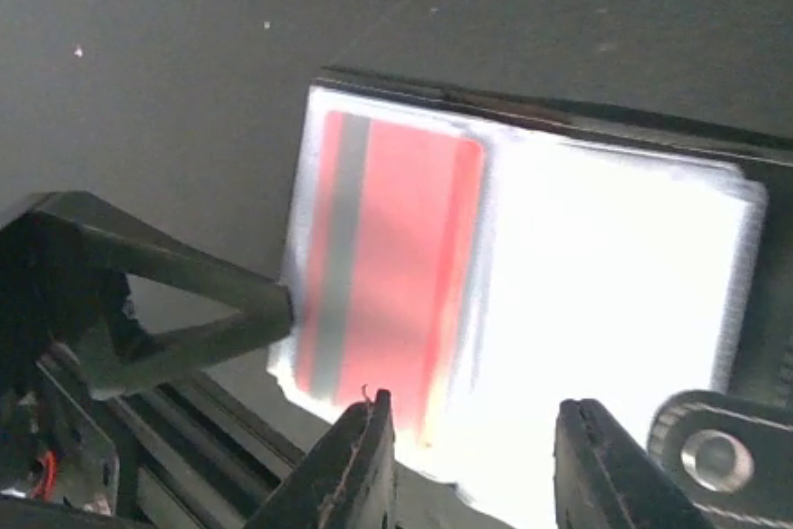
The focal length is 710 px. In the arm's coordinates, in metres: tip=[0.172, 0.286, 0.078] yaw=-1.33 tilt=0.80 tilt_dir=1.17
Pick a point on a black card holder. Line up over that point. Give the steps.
Black card holder: at (773, 455)
Spot straight below the gripper: (664, 353)
Gap right in the image ≈ 0.025 m
Gap up in the image ≈ -0.011 m
Image right, in the arm's axes = (cos(yaw), sin(yaw)) = (cos(-1.33), sin(-1.33)) = (0.238, -0.971)
Image up, in the arm's axes = (-sin(yaw), cos(yaw)) = (0.971, 0.238)
Move = gap right * image right + gap up * image up = 0.025 * (0.238, -0.971) + (-0.011) * (0.971, 0.238) = (-0.005, -0.027) m
New position = tip + move = (0.172, 0.286) + (-0.005, -0.027) = (0.167, 0.259) m
Length of the move = sqrt((-0.005)^2 + (-0.027)^2) = 0.027 m
Lined up before the move (within 0.02 m)? 0.027 >= 0.02, so no
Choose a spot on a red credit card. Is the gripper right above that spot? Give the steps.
Red credit card: at (399, 187)
Spot straight below the gripper: (664, 353)
Gap right in the image ≈ -0.072 m
Gap up in the image ≈ 0.033 m
Image right, in the arm's axes = (cos(yaw), sin(yaw)) = (cos(-1.33), sin(-1.33)) = (0.238, -0.971)
Image up, in the arm's axes = (-sin(yaw), cos(yaw)) = (0.971, 0.238)
Move = gap right * image right + gap up * image up = -0.072 * (0.238, -0.971) + 0.033 * (0.971, 0.238) = (0.015, 0.078) m
New position = tip + move = (0.172, 0.286) + (0.015, 0.078) = (0.187, 0.364) m
Length of the move = sqrt(0.015^2 + 0.078^2) = 0.079 m
Lined up (within 0.02 m)? 0.079 >= 0.02, so no
